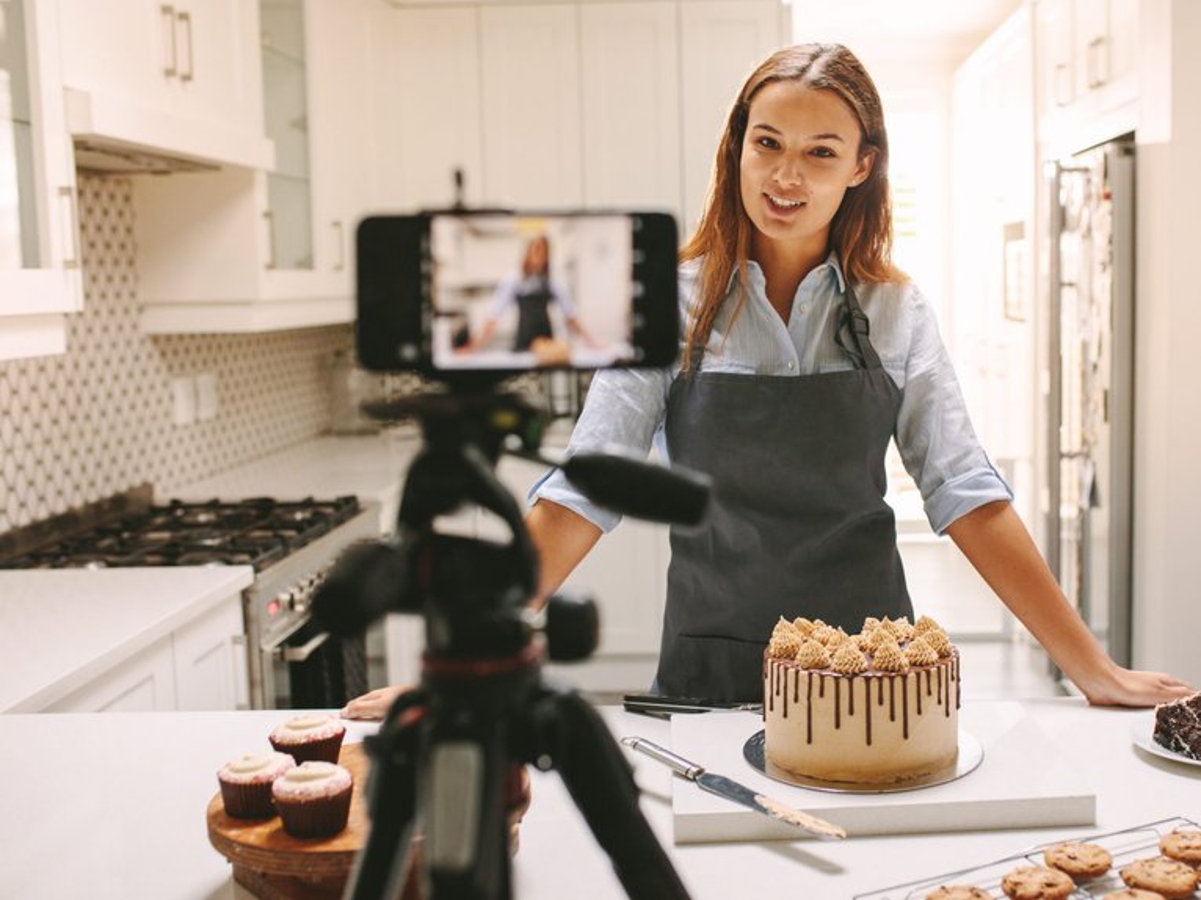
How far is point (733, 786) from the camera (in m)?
1.06
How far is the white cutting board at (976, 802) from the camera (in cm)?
107.1
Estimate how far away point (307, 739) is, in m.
1.06
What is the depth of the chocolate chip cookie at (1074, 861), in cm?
95.4
